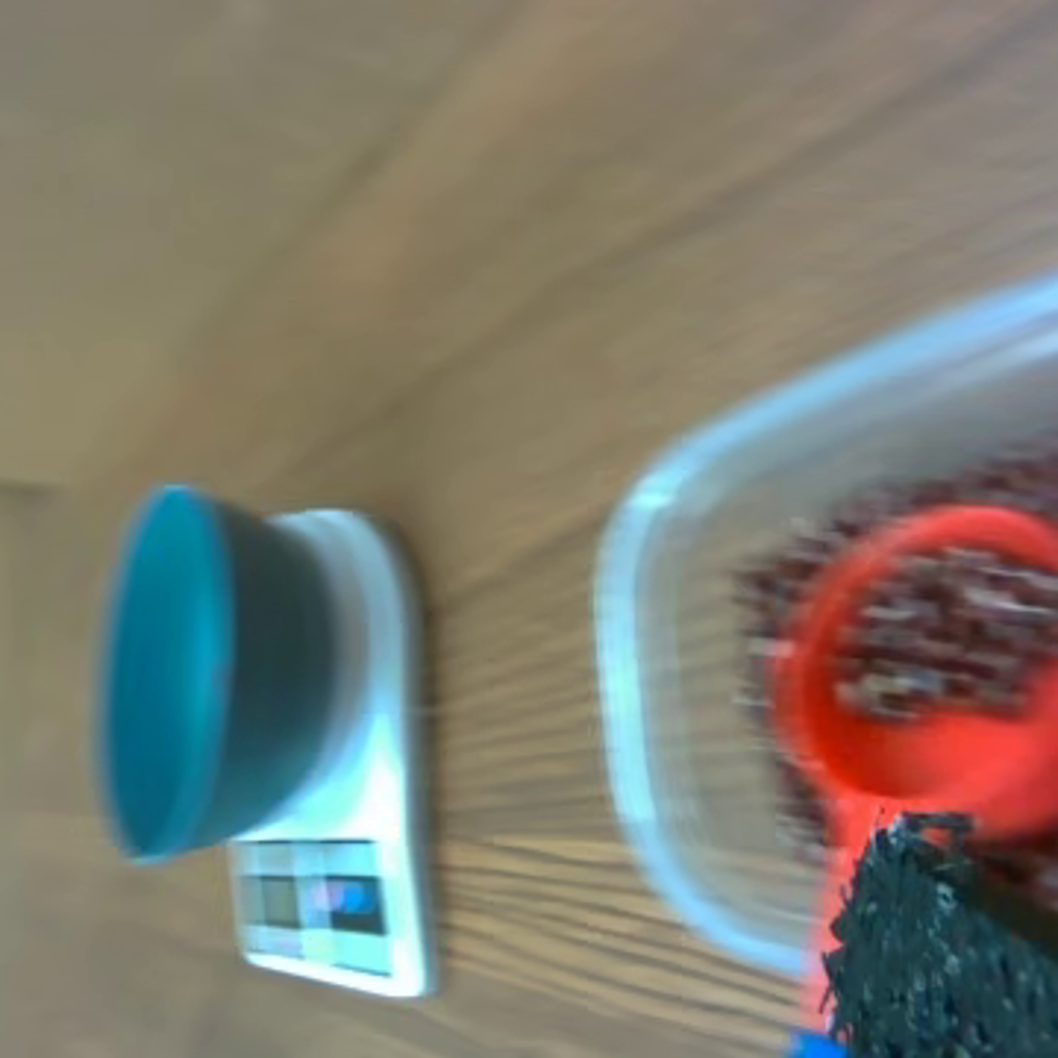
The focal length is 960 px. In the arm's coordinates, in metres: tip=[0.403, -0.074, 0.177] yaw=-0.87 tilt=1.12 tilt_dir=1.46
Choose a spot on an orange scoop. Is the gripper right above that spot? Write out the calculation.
Orange scoop: at (1024, 774)
Going straight down, the gripper lands at: (1025, 841)
Error right in the image ≈ 0.007 m
Error up in the image ≈ 0.012 m
Image right, in the arm's axes = (cos(yaw), sin(yaw)) = (cos(-0.87), sin(-0.87)) = (0.645, -0.764)
Image up, in the arm's axes = (-sin(yaw), cos(yaw)) = (0.764, 0.645)
Move = error right * image right + error up * image up = 0.007 * (0.645, -0.764) + 0.012 * (0.764, 0.645) = (0.014, 0.002) m
Target = tip + move = (0.403, -0.074) + (0.014, 0.002) = (0.417, -0.072) m
Distance to move = sqrt(0.014^2 + 0.002^2) = 0.014 m
Lined up (within 0.02 m)? 0.014 < 0.02, so yes
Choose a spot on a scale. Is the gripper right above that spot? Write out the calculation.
Scale: at (330, 894)
Going straight down, the gripper lands at: (1025, 841)
Error right in the image ≈ -0.311 m
Error up in the image ≈ -0.036 m
Image right, in the arm's axes = (cos(yaw), sin(yaw)) = (cos(-0.87), sin(-0.87)) = (0.645, -0.764)
Image up, in the arm's axes = (-sin(yaw), cos(yaw)) = (0.764, 0.645)
Move = error right * image right + error up * image up = -0.311 * (0.645, -0.764) + (-0.036) * (0.764, 0.645) = (-0.228, 0.214) m
Target = tip + move = (0.403, -0.074) + (-0.228, 0.214) = (0.175, 0.140) m
Distance to move = sqrt((-0.228)^2 + 0.214^2) = 0.313 m
Lined up (within 0.02 m)? 0.313 >= 0.02, so no
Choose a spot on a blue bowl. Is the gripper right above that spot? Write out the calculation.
Blue bowl: at (227, 586)
Going straight down, the gripper lands at: (1025, 841)
Error right in the image ≈ -0.250 m
Error up in the image ≈ 0.085 m
Image right, in the arm's axes = (cos(yaw), sin(yaw)) = (cos(-0.87), sin(-0.87)) = (0.645, -0.764)
Image up, in the arm's axes = (-sin(yaw), cos(yaw)) = (0.764, 0.645)
Move = error right * image right + error up * image up = -0.250 * (0.645, -0.764) + 0.085 * (0.764, 0.645) = (-0.096, 0.246) m
Target = tip + move = (0.403, -0.074) + (-0.096, 0.246) = (0.307, 0.172) m
Distance to move = sqrt((-0.096)^2 + 0.246^2) = 0.264 m
Lined up (within 0.02 m)? 0.264 >= 0.02, so no
